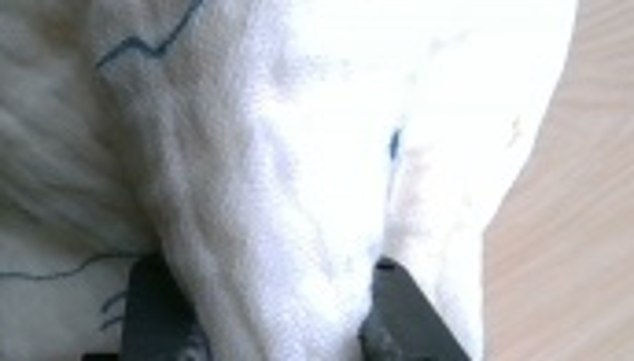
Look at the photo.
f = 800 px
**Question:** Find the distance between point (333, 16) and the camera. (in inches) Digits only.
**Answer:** 3.3

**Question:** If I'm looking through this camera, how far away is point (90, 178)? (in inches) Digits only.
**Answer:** 3.7

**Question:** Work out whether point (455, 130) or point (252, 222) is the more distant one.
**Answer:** point (455, 130)

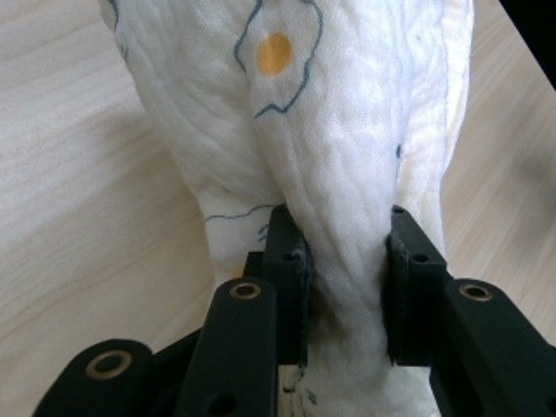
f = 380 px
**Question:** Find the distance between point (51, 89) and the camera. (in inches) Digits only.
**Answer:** 6.2

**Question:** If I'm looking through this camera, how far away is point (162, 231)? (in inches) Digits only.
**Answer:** 6.5

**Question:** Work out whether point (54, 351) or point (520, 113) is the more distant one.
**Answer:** point (520, 113)

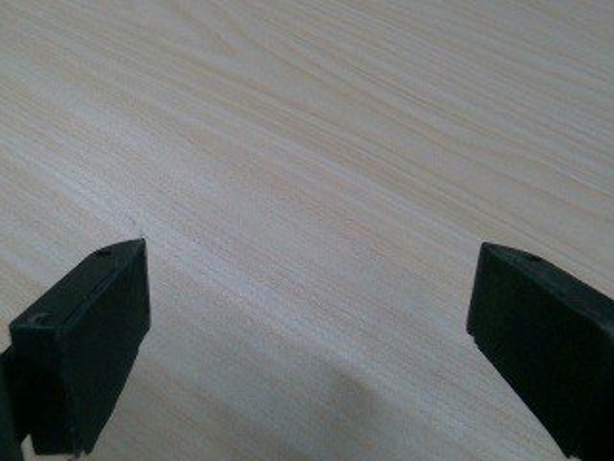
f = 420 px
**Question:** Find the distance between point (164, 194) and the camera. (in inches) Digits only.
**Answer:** 5.8

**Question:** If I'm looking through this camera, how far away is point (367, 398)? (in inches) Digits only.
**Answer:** 5.1

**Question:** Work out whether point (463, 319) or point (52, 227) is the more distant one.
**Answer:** point (463, 319)

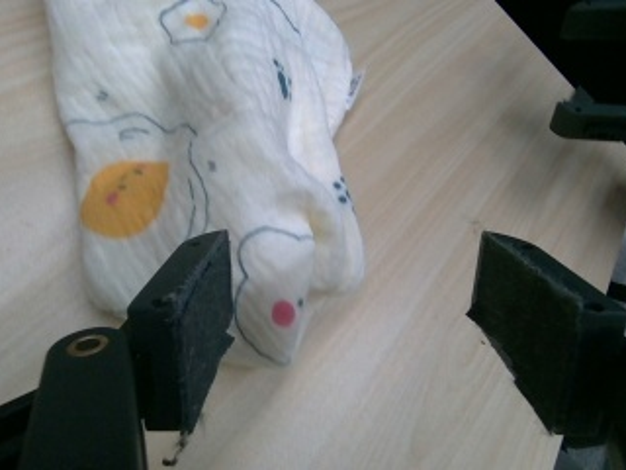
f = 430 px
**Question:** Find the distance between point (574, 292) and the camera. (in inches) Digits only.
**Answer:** 2.8

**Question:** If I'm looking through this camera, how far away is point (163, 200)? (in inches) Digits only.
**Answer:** 5.9

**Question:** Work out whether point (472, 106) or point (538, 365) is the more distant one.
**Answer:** point (472, 106)

